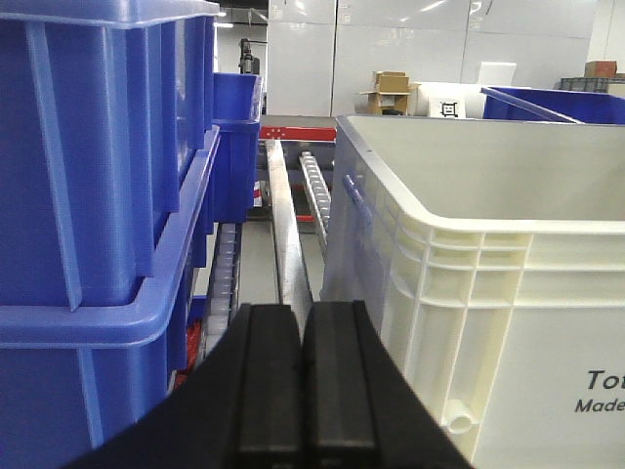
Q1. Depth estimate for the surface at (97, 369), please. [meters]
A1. It's 0.27 m away.

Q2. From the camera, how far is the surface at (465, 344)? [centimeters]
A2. Looks like 29 cm.

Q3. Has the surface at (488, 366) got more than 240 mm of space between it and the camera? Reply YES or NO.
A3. YES

